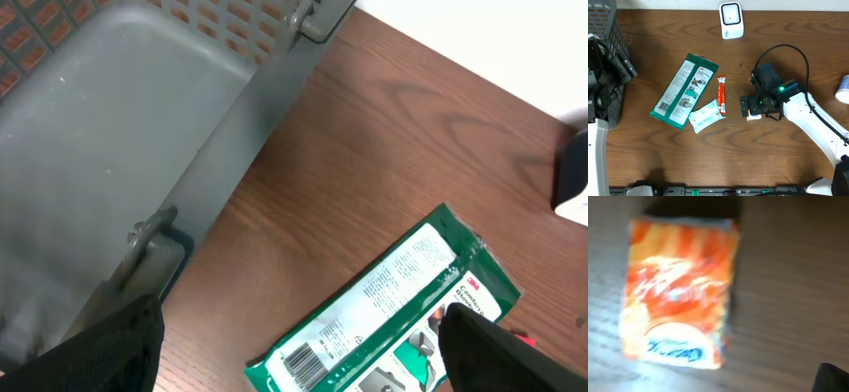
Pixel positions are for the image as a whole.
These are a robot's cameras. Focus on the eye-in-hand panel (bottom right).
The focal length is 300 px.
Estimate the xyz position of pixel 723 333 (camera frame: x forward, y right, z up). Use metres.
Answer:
(0.155, 0.001, -0.019)

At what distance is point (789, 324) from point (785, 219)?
0.059m

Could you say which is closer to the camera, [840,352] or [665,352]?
[665,352]

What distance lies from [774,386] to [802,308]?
5.1cm

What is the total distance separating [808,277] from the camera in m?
0.178

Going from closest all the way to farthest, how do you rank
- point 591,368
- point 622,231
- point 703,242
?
point 703,242 < point 622,231 < point 591,368

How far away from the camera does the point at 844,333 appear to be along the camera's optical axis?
0.188 meters

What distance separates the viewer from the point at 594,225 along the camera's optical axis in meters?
0.161

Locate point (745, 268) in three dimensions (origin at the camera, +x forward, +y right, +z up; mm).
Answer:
(174, 14, 14)

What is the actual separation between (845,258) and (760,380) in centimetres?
8.4

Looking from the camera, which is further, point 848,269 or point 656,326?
point 848,269

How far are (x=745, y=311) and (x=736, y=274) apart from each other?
0.023m

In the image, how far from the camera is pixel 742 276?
17.5 centimetres

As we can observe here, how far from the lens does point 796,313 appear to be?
18.3cm

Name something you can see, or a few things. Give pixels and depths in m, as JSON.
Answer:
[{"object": "small orange packet", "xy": [678, 291], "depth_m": 0.144}]

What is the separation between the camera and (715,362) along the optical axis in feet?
0.509

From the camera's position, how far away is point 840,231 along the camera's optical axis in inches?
6.76

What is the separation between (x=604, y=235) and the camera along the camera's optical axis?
16.3 centimetres
